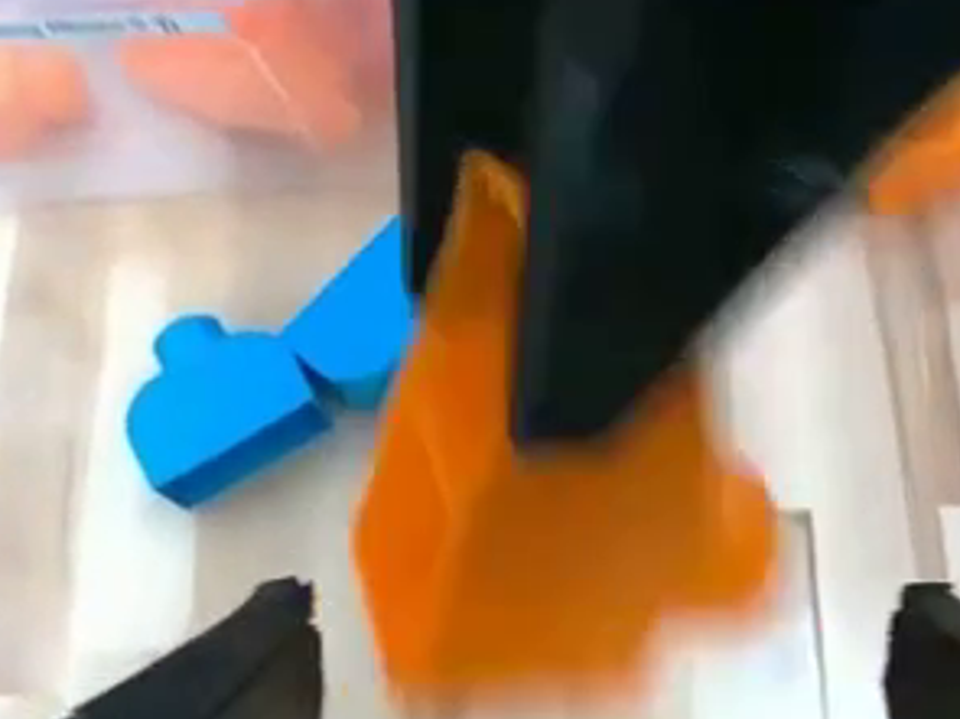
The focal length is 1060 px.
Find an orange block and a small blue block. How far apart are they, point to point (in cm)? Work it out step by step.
Orange block: at (528, 551), depth ≈ 10.4 cm
Small blue block: at (226, 414), depth ≈ 36.2 cm
Gap across the image ≈ 10.2 cm
Depth gap = 36.2 - 10.4 = 25.8 cm
Straight-line distance = sqrt(gap across the image^2 + depth gap^2) = sqrt(10.2^2 + 25.8^2) = 27.7 cm
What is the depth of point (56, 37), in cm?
31.1
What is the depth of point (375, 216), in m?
0.41
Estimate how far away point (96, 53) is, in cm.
32.1
